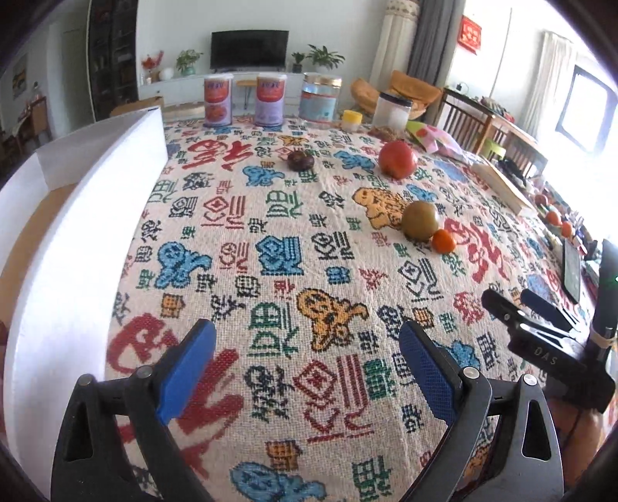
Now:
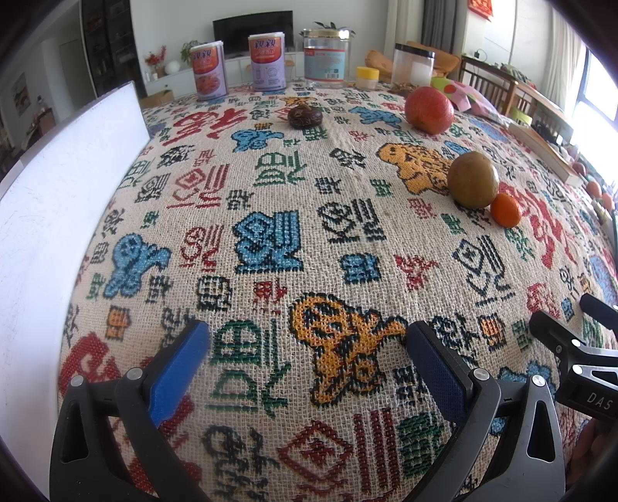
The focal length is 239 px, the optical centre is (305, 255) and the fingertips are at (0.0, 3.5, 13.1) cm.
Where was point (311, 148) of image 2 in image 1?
[305, 189]
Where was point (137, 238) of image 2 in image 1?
[179, 245]
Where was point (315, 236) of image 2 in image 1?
[310, 255]
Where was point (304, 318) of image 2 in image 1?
[305, 302]
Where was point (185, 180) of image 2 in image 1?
[211, 205]
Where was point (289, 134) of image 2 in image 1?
[288, 175]
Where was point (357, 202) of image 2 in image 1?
[337, 234]
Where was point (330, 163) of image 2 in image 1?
[319, 203]
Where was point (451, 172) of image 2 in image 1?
[404, 214]
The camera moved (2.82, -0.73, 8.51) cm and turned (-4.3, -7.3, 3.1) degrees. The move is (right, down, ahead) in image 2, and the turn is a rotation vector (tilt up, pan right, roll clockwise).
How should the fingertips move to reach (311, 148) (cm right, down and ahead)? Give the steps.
Match in image 1: (305, 189)
Lens distortion: small
With the camera's turn undone = (305, 189) rotated by (4.3, 7.3, -3.1) degrees = (332, 168)
Shift in x = 332 − 311 = 21 px
Pixels from centre = 332 − 305 = 27 px
Depth = (focal length × move right − pixels from centre × move ahead) ÷ shift = (239 × 2.82 − 27 × 8.51) ÷ 21 = (673.98 − 229.77) ÷ 21 = 444.21 ÷ 21 = 21.2 cm
Right of the camera ≈ 0.5 cm
Down from the camera ≈ -10.2 cm
From the fingertips = (right, down, depth) − fingertips = (0.5, -10.2, 21.2) − (0.0, 3.5, 13.1) = (0.5, -13.7, 8.1) cm
Between the fingers? no
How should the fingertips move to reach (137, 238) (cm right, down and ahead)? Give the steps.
Match in image 1: (179, 245)
Lens distortion: too large to triangulate
Estimated depth ≈ 15.1 cm
Right of the camera ≈ -13.0 cm
Down from the camera ≈ -1.4 cm
From the fingertips = (right, down, depth) − fingertips = (-13.0, -1.4, 15.1) − (0.0, 3.5, 13.1) = (-13.0, -4.9, 2.0) cm
Between the fingers? no
